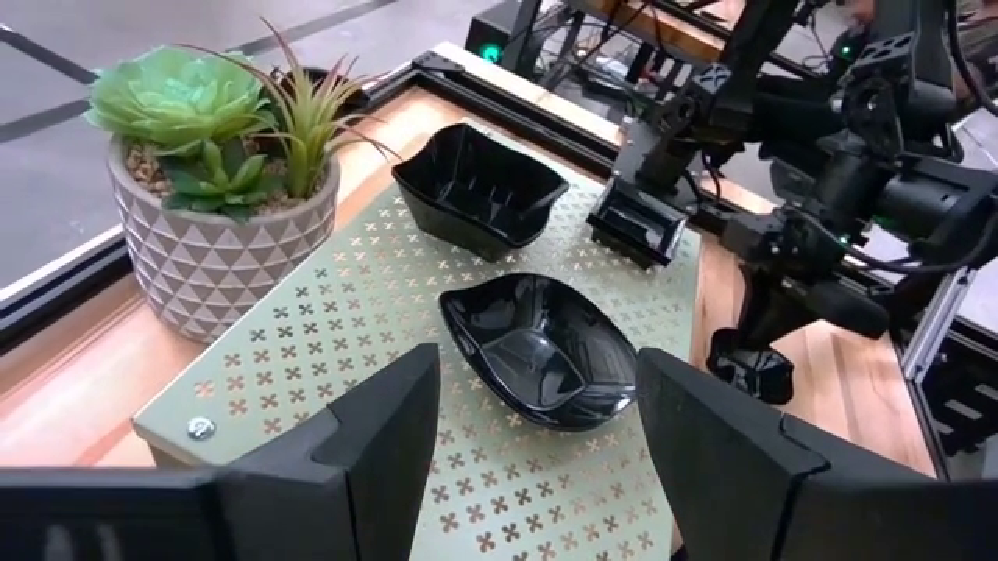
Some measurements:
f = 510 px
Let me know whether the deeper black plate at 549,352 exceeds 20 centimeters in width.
No.
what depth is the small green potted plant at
The camera is separated from the small green potted plant by 28.3 centimeters.
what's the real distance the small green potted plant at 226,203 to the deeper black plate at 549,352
In the real scene, the small green potted plant at 226,203 and the deeper black plate at 549,352 are separated by 19.9 centimeters, point to point.
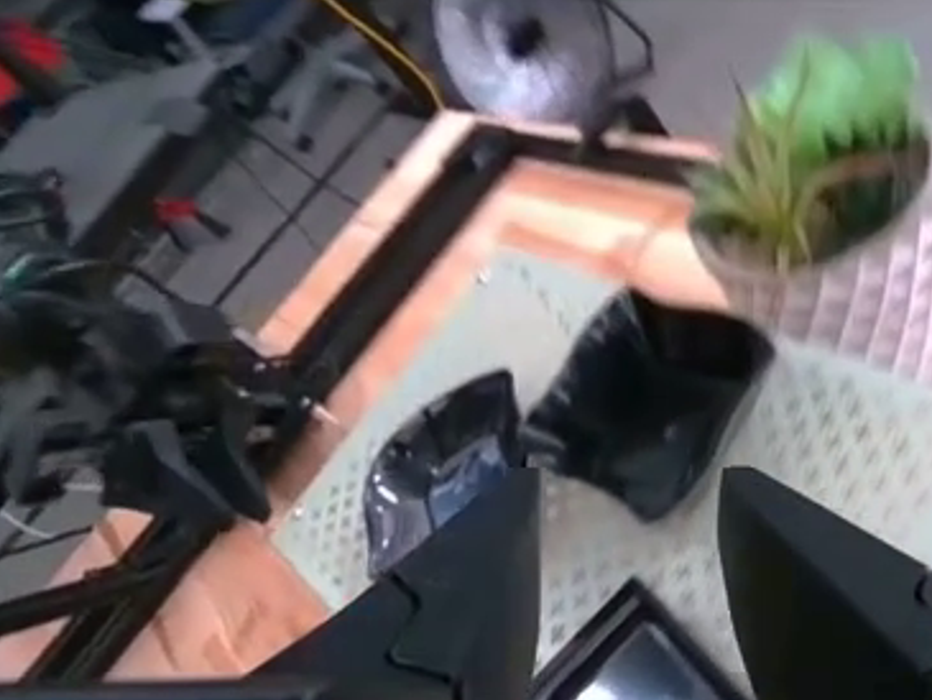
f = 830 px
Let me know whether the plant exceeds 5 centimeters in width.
Yes.
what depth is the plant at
The camera is separated from the plant by 37.3 centimeters.
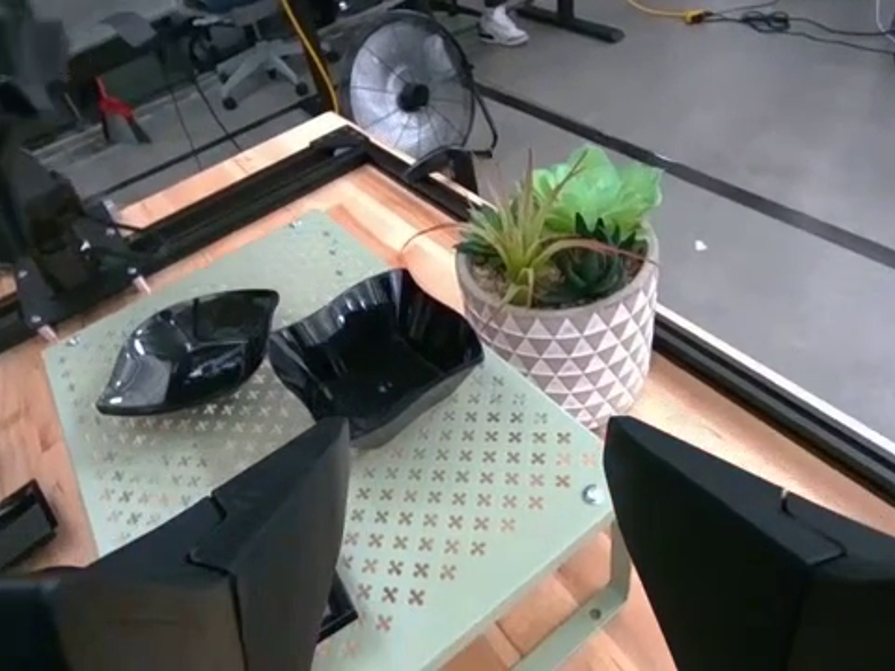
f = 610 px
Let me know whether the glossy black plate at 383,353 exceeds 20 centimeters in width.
No.
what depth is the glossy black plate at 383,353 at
The camera is separated from the glossy black plate at 383,353 by 32.5 centimeters.
